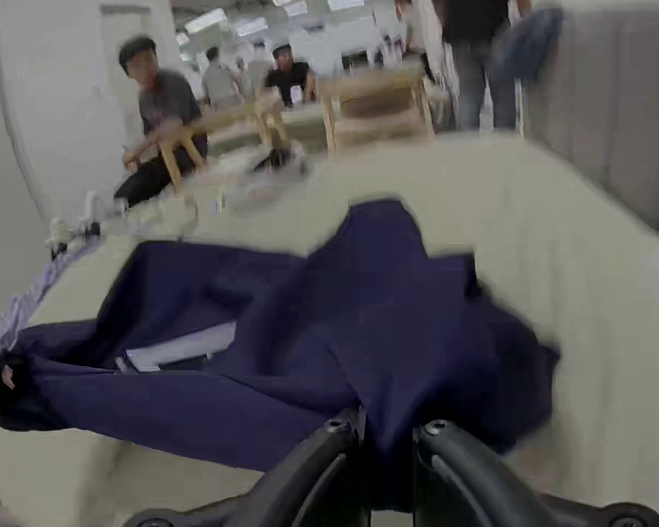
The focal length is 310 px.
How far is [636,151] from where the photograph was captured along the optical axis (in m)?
0.292

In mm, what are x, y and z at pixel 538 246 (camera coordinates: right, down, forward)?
(271, -24, 344)

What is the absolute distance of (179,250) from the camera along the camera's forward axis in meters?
0.405

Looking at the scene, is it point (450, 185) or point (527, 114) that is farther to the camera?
point (527, 114)

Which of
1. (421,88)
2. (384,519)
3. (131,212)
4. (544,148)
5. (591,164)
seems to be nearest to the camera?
(384,519)

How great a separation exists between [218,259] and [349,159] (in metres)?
0.584

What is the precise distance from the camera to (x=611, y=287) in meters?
0.250

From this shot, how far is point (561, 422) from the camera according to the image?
0.171 m

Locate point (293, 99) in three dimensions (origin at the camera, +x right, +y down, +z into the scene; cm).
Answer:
(-39.4, -153.0, 268.6)

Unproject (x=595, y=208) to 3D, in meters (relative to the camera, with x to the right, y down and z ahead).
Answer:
(0.435, -0.099, 0.378)

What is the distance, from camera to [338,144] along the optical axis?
5.034 feet

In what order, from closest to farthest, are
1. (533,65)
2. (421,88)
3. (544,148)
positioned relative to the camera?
(533,65)
(544,148)
(421,88)

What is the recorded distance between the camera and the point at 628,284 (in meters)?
0.242

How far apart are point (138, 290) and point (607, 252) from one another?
63.2 centimetres

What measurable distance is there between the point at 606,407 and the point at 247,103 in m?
1.778

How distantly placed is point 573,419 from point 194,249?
0.456 m

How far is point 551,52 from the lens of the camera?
1.499ft

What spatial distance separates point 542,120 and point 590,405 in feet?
2.349

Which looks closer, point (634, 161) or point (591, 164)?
point (634, 161)

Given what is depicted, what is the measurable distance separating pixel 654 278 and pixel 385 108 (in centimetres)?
156.8

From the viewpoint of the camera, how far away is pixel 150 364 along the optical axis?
0.984ft

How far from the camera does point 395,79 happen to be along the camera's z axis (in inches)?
49.02
